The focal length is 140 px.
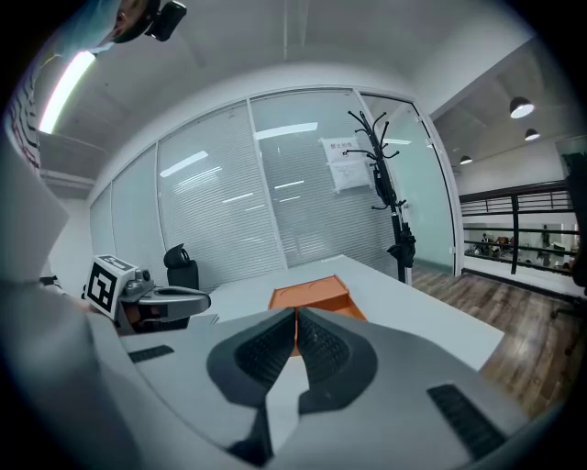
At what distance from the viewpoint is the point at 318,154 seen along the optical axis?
1.03 metres

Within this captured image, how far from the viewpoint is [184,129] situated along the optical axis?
3.262ft

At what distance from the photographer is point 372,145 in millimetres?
770

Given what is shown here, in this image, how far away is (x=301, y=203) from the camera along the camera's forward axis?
3.451ft

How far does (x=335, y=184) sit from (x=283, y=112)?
0.83m

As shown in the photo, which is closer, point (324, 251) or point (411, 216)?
point (324, 251)

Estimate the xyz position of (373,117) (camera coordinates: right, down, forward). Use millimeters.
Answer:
(796, -1209, 1031)

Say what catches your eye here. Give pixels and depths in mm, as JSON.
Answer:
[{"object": "box", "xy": [316, 296], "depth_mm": 403}]

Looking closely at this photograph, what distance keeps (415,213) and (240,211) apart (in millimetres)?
2141

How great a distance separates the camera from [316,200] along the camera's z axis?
105.3cm

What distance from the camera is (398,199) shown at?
105.0 cm

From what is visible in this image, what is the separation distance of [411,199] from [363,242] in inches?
49.35

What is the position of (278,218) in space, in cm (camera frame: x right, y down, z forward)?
(-12.9, -14.8, 105.5)

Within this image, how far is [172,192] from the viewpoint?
1.02 metres

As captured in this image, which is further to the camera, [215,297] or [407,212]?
[407,212]

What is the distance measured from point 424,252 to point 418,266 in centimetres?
31.0

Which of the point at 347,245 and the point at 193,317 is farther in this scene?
the point at 347,245

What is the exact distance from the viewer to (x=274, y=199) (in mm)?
1047
